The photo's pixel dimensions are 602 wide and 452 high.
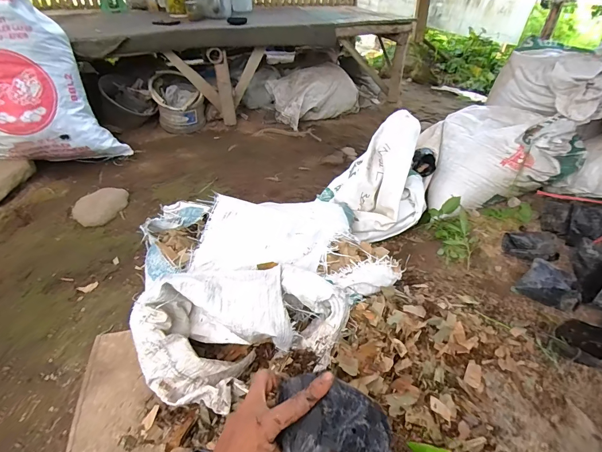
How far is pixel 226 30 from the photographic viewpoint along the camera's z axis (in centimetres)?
157.6

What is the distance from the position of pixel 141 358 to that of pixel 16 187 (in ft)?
3.308

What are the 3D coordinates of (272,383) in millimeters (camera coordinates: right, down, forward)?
(-30, 167, 347)

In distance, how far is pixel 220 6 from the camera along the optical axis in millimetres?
1651

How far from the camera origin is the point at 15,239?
1.014m

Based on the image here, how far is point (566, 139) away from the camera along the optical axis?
1035 millimetres

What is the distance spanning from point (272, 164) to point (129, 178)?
0.599 meters

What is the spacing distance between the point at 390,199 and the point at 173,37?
1.259 m

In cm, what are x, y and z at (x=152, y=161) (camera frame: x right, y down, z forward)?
(-66.7, -28.9, 146.4)

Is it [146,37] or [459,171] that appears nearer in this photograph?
[459,171]

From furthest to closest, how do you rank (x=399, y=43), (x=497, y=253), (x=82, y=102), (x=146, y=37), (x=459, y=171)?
(x=399, y=43) > (x=146, y=37) > (x=82, y=102) > (x=459, y=171) > (x=497, y=253)

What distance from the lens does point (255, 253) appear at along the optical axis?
748 millimetres

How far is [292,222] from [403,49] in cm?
148.9

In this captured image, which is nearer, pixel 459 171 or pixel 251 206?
pixel 251 206

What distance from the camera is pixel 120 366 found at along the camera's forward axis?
71.9cm

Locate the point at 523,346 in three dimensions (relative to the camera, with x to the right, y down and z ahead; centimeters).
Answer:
(48.2, 26.0, 70.6)

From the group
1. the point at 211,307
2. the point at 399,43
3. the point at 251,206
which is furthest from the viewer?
the point at 399,43

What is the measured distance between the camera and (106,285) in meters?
0.905

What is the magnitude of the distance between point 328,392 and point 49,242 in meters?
1.051

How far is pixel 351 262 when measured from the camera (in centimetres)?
75.4

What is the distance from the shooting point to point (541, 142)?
1.005m

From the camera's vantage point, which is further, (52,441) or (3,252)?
(3,252)

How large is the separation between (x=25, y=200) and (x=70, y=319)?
2.063 ft
